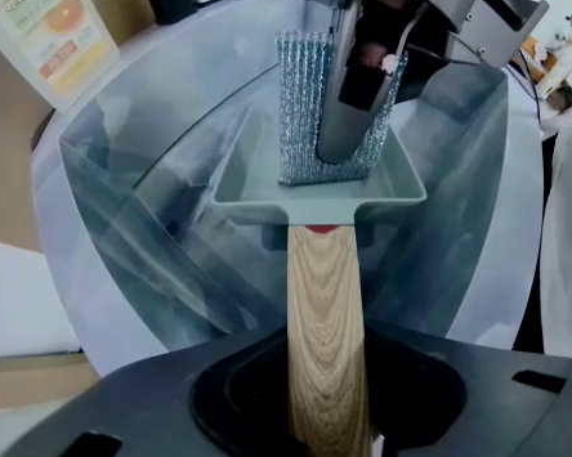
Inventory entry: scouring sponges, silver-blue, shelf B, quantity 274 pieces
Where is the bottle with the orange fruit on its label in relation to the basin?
The bottle is next to the basin, at its upper left edge.
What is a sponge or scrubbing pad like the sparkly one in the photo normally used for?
It is normally used for scrubbing dishes and cookware clean.
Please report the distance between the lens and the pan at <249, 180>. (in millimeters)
169 mm
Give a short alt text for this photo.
Robot gripper scrubbing a wood-handled pan over a basin
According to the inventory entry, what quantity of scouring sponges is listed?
274 pieces
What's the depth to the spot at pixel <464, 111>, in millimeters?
196 mm
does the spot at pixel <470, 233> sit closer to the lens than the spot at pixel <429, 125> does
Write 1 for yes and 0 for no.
1
